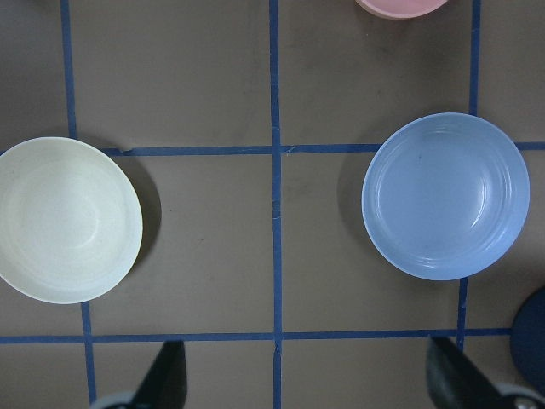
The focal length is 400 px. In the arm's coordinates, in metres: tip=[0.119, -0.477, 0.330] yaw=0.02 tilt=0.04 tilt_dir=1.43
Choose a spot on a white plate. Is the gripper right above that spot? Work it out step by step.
White plate: at (71, 215)
Spot straight below the gripper: (282, 232)
Gap right in the image ≈ -0.262 m
Gap up in the image ≈ 0.027 m
Image right, in the arm's axes = (cos(yaw), sin(yaw)) = (cos(0.02), sin(0.02)) = (1.000, 0.020)
Image up, in the arm's axes = (-sin(yaw), cos(yaw)) = (-0.020, 1.000)
Move = gap right × image right + gap up × image up = -0.262 × (1.000, 0.020) + 0.027 × (-0.020, 1.000) = (-0.263, 0.022) m
Goal = tip + move = (0.119, -0.477) + (-0.263, 0.022) = (-0.144, -0.455) m
Length of the move = √((-0.263)² + 0.022²) = 0.264 m
Lined up (within 0.02 m)? 0.264 ≥ 0.02, so no
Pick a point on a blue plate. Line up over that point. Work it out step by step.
Blue plate: at (445, 195)
Spot straight below the gripper: (282, 232)
Gap right in the image ≈ 0.202 m
Gap up in the image ≈ 0.043 m
Image right, in the arm's axes = (cos(yaw), sin(yaw)) = (cos(0.02), sin(0.02)) = (1.000, 0.020)
Image up, in the arm's axes = (-sin(yaw), cos(yaw)) = (-0.020, 1.000)
Move = gap right × image right + gap up × image up = 0.202 × (1.000, 0.020) + 0.043 × (-0.020, 1.000) = (0.201, 0.047) m
Goal = tip + move = (0.119, -0.477) + (0.201, 0.047) = (0.320, -0.430) m
Length of the move = √(0.201² + 0.047²) = 0.206 m
Already lined up (within 0.02 m)? 0.206 ≥ 0.02, so no
